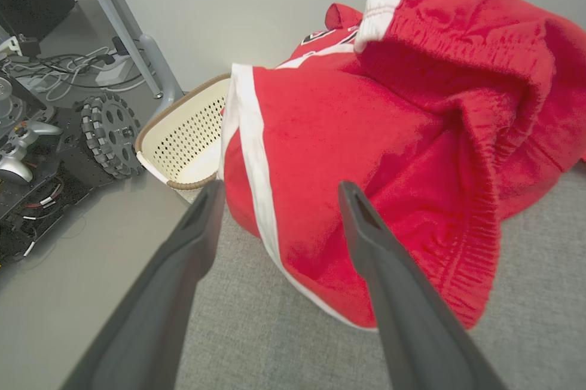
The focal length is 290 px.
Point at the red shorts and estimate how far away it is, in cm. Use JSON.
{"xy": [355, 141], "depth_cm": 14.4}
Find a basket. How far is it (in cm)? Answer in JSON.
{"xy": [177, 141], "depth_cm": 68.5}
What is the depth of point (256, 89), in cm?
17.3
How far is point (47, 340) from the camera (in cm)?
51.9
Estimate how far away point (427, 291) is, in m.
0.064
